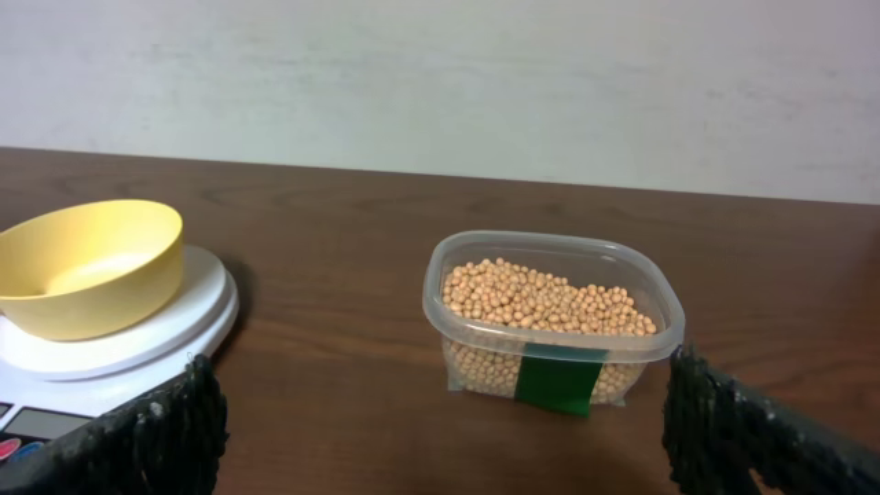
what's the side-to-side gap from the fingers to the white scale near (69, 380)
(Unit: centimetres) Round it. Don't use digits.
Left twenty-two centimetres.
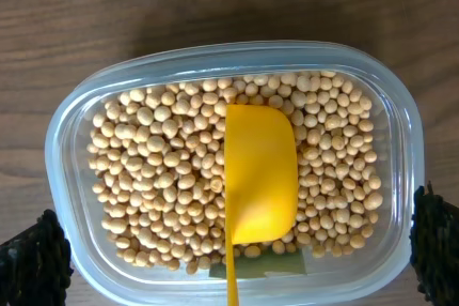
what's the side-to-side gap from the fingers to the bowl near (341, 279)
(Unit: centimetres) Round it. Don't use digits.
Right five centimetres.
